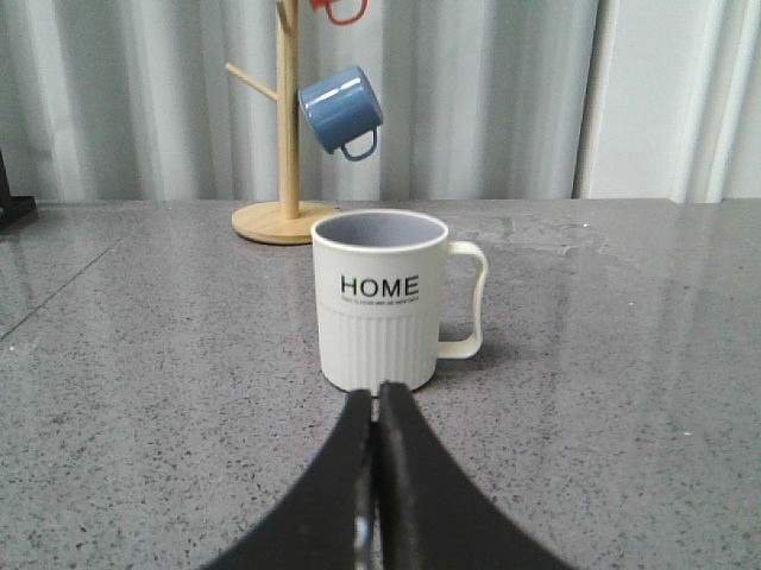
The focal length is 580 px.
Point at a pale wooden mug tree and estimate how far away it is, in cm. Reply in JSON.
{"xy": [270, 222], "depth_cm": 63.9}
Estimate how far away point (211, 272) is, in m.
0.541
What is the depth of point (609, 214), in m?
0.731
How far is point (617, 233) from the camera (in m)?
0.660
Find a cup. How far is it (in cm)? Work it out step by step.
Pixel: (341, 109)
Endpoints: (314, 132), (377, 103)
Span in the image = sqrt((377 - 314)^2 + (132 - 103)^2) = 69 px
Real span: about 6.9 cm
Depth = focal length * real span / span in the image = 580 * 6.9 / 69 = 58.0 cm
